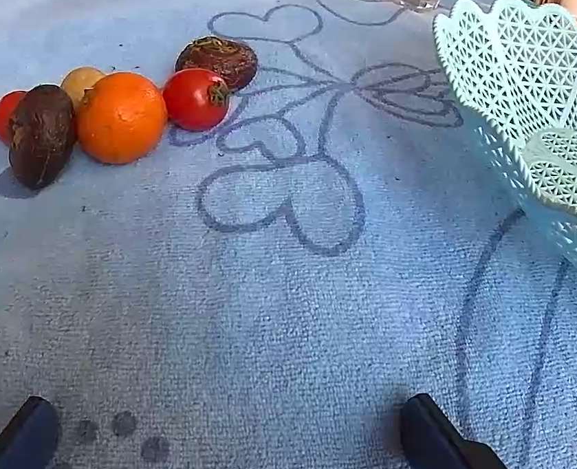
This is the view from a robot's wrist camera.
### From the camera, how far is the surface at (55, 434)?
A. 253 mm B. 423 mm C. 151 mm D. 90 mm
D

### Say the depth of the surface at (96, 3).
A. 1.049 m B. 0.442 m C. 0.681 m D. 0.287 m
D

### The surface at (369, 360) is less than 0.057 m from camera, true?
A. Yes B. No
B

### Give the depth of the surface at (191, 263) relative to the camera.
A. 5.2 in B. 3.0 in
A

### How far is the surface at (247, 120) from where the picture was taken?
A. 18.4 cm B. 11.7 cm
A

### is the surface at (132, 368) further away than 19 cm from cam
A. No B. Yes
A

